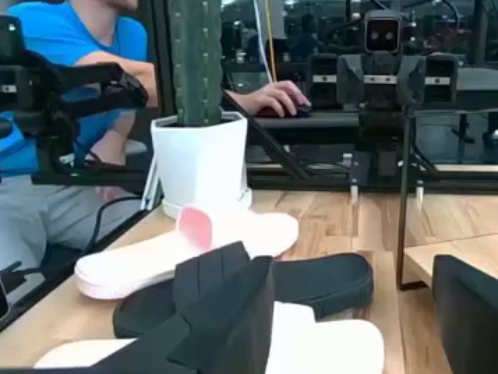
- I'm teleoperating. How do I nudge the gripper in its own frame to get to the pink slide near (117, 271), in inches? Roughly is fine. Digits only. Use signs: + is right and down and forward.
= (-8, 7, 12)
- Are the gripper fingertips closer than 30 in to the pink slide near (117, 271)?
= Yep
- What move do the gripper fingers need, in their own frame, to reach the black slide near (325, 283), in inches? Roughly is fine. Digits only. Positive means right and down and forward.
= (0, 7, 11)
